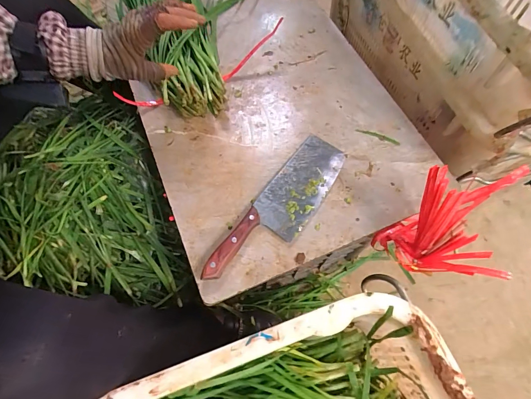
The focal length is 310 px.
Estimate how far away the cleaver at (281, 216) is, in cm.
45.4
